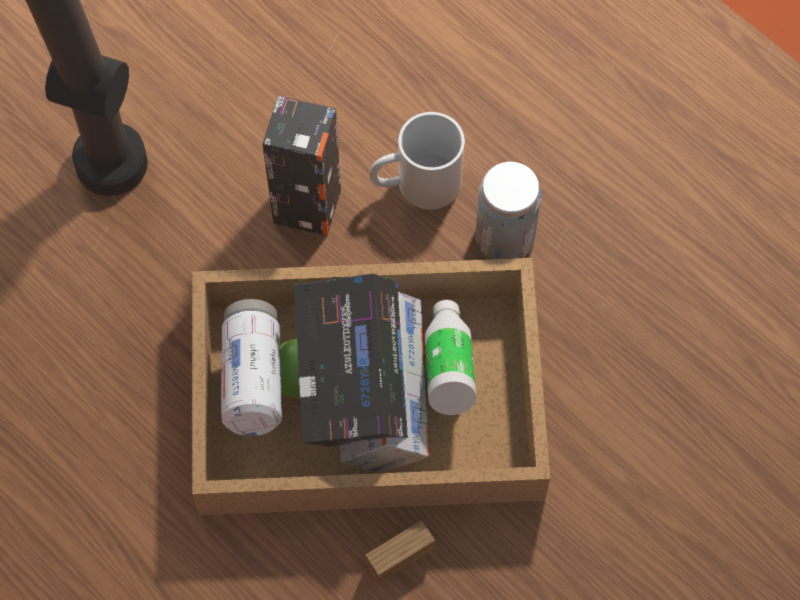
**Question:** Need depth of the box at (350,360) from the camera.
**Answer:** 1.97 m

**Question:** Estimate how far the spot at pixel (299,368) lies from the bottle at (449,361) in the physical scene.
**Answer:** 0.16 m

**Question:** Let me know the depth of the jar at (251,368).
**Answer:** 1.99 m

**Question:** What depth does the camera see the bottle at (449,361) at?
**Answer:** 2.01 m

**Question:** i need the depth for the mug at (426,150)
**Answer:** 2.22 m

**Question:** In this image, is the spot at pixel (287,454) over 3.8 m away from the camera?
**Answer:** No

**Question:** How far is the spot at pixel (135,424) located from the box at (350,360)?
**Answer:** 0.28 m

**Question:** How far back from the lens is the spot at pixel (135,424)?
**Answer:** 2.09 m

